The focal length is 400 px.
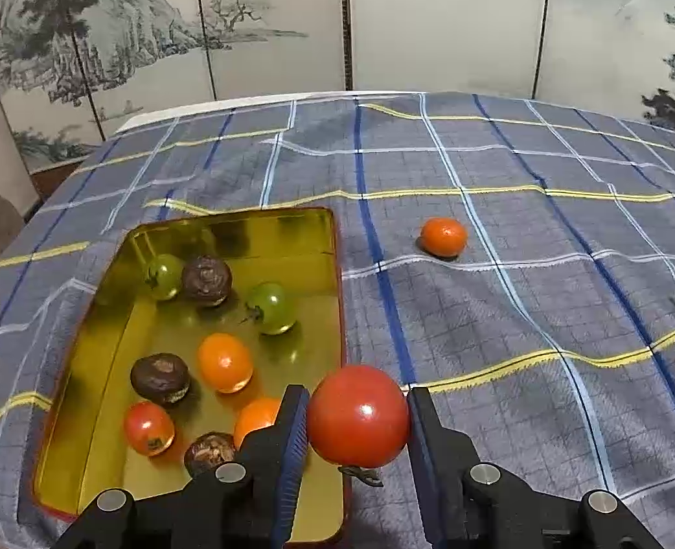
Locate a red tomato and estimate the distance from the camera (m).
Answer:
(357,416), 0.096 m

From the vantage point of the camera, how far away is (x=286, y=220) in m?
0.31

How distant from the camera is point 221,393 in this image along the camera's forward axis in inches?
9.65

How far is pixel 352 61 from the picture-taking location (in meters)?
0.90

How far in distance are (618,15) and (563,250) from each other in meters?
0.86

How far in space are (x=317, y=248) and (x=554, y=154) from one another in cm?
36.8

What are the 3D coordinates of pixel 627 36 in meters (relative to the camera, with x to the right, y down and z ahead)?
(0.720, -0.619, 0.671)

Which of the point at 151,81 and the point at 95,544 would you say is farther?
the point at 151,81

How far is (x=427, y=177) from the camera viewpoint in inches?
16.51

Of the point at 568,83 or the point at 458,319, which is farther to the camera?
the point at 568,83

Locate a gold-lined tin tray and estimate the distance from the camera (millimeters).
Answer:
(108, 367), 252 millimeters

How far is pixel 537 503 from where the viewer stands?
0.196ft

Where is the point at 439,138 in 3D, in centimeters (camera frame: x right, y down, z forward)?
(13.4, -18.2, 49.7)

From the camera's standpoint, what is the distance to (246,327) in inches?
11.19

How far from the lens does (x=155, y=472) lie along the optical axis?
0.20 meters

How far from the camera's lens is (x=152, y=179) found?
46.5 cm

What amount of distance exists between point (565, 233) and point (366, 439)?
0.34 metres

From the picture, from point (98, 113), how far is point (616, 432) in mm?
1617

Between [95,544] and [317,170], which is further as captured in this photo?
[317,170]
